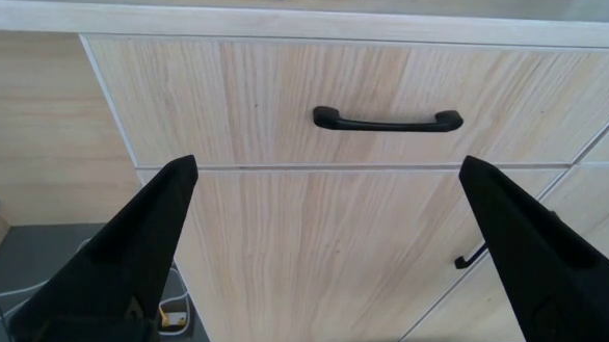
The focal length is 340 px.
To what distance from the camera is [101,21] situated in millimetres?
221

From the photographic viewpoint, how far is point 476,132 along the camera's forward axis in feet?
1.111

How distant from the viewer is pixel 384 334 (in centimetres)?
76.3

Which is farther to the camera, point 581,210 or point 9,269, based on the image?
point 9,269

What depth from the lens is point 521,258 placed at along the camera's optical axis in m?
0.087

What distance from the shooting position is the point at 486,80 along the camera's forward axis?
0.287 m

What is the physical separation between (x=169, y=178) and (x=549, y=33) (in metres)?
0.292

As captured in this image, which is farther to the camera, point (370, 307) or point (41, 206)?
point (41, 206)

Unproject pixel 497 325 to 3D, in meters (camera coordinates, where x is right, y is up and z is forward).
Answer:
(0.462, -0.372, 0.794)

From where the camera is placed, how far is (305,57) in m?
0.255

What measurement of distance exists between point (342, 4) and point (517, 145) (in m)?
0.257

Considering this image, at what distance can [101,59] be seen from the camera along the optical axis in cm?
24.3

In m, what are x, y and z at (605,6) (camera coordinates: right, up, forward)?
(0.217, 0.118, 0.243)

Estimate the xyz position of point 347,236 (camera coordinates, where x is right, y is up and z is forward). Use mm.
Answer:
(56, -86, 440)

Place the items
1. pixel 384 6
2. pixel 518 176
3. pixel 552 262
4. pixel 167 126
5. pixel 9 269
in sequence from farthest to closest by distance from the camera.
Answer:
pixel 9 269, pixel 518 176, pixel 167 126, pixel 384 6, pixel 552 262

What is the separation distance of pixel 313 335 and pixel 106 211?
773mm

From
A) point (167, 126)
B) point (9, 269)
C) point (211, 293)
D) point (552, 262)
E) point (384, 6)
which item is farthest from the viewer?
point (9, 269)

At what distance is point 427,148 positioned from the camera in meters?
0.350

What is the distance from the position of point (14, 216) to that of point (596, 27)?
1437 millimetres

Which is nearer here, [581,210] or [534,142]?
[534,142]

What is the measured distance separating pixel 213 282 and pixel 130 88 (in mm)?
342

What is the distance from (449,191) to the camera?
1.266 feet
